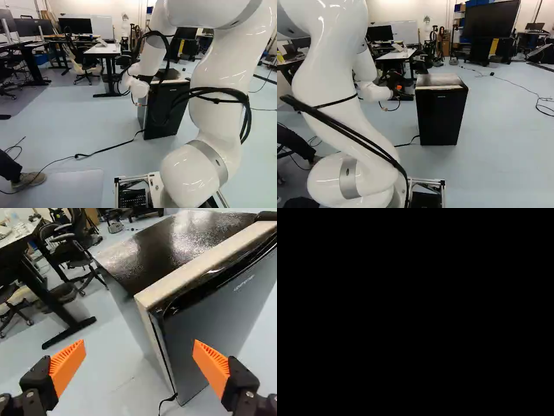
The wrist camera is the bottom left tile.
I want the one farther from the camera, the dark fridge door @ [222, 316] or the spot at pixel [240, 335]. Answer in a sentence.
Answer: Of the pair the dark fridge door @ [222, 316] and the spot at pixel [240, 335], the one farther out is the spot at pixel [240, 335].
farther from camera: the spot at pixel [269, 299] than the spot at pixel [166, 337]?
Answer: yes
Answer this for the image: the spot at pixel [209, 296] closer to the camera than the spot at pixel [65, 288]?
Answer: yes
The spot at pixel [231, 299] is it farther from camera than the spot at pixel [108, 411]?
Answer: no
